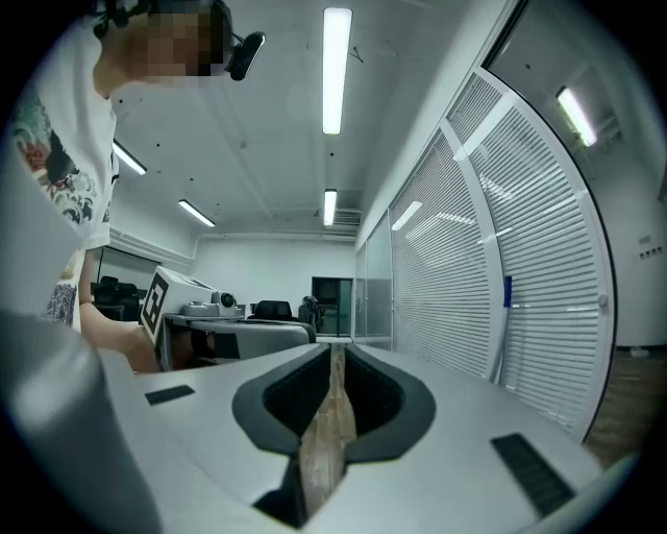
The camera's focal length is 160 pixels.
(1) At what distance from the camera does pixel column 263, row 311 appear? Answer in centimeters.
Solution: 150.3 centimeters.
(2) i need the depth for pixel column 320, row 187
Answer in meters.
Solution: 3.331 meters.
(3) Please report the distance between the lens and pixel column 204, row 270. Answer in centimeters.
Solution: 421.1 centimeters.
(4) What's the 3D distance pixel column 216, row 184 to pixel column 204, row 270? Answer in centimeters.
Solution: 284.4 centimeters.
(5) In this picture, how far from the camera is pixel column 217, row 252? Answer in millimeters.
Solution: 4341 millimeters.
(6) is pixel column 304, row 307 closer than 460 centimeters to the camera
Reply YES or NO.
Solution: YES.
